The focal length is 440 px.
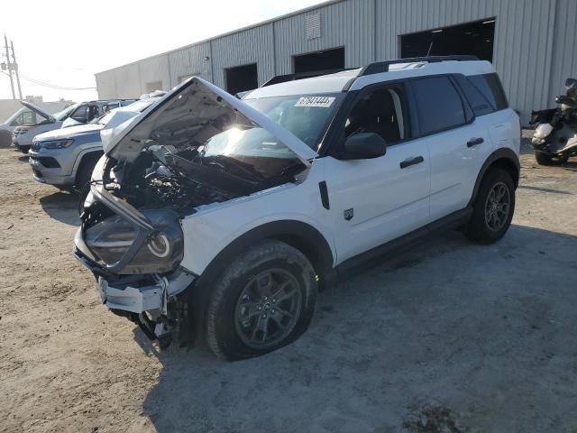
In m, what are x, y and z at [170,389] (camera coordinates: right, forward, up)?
(-0.72, 2.72, -1.06)

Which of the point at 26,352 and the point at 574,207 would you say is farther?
the point at 574,207

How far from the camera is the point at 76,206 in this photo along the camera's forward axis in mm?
7688

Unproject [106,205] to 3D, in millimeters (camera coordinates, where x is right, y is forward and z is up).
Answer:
(-1156, 2824, 72)

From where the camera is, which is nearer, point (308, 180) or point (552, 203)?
point (308, 180)

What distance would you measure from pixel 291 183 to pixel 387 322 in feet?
4.35

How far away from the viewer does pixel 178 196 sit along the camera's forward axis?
316cm

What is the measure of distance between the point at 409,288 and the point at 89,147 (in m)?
6.06

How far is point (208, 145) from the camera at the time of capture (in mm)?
3854

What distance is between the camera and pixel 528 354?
2906 millimetres

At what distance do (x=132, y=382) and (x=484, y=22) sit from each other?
15.1 m

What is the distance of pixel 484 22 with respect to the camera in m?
14.0

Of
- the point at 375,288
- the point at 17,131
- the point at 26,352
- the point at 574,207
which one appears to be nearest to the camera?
the point at 26,352

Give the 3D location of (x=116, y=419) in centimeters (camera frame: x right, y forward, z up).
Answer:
(-96, 249, -114)

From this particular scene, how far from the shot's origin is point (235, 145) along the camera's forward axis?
12.0ft

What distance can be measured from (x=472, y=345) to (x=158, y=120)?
2655 mm

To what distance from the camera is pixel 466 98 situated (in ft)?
14.5

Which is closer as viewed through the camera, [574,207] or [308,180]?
[308,180]

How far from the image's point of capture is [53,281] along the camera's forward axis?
443 centimetres

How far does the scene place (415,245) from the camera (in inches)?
154

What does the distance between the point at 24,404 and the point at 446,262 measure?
3.73m

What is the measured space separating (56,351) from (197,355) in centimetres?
106

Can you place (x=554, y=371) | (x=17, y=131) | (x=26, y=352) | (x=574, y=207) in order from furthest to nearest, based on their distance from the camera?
(x=17, y=131) → (x=574, y=207) → (x=26, y=352) → (x=554, y=371)
